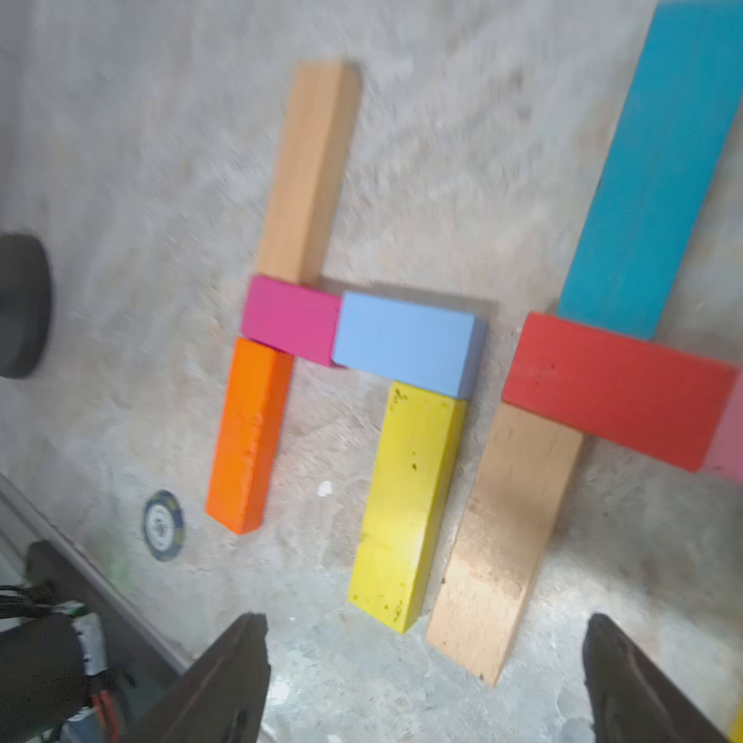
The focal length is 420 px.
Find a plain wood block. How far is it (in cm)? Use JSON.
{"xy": [531, 452], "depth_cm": 13.9}
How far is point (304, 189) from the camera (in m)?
0.186
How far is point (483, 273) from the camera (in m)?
0.161
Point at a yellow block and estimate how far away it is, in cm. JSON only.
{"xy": [423, 416], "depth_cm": 15.8}
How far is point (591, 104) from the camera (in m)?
0.142
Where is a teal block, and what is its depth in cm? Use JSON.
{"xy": [696, 63], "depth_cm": 11.6}
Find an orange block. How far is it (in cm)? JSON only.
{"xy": [259, 380], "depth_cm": 20.0}
